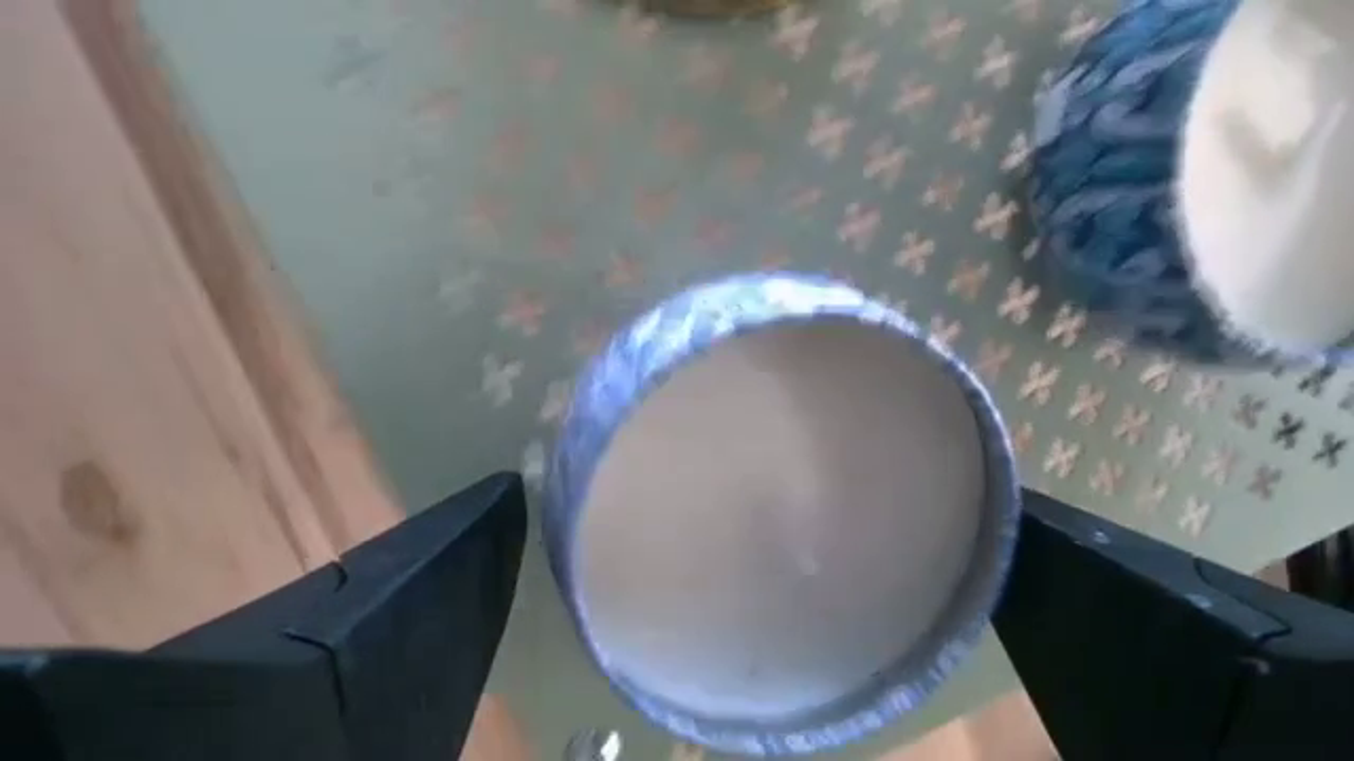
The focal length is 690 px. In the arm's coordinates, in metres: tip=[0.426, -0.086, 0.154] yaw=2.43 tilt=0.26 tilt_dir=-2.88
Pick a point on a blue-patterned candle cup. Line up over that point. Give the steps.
Blue-patterned candle cup: pixel (783, 493)
Going straight down, the gripper lands at: (758, 498)
Offset right in the picture ~ -0.003 m
Offset up in the picture ~ 0.009 m
Picture right, in the arm's axes = (cos(yaw), sin(yaw)) = (cos(2.43), sin(2.43)) = (-0.757, 0.653)
Picture up, in the arm's axes = (-sin(yaw), cos(yaw)) = (-0.653, -0.757)
Move = offset right * picture right + offset up * picture up = -0.003 * (-0.757, 0.653) + 0.009 * (-0.653, -0.757) = (-0.004, -0.009) m
Goal = tip + move = (0.426, -0.086) + (-0.004, -0.009) = (0.422, -0.095) m
Length of the move = sqrt((-0.004)**2 + (-0.009)**2) = 0.010 m
Lined up to begin with (within 0.02 m)? 0.010 < 0.02, so yes
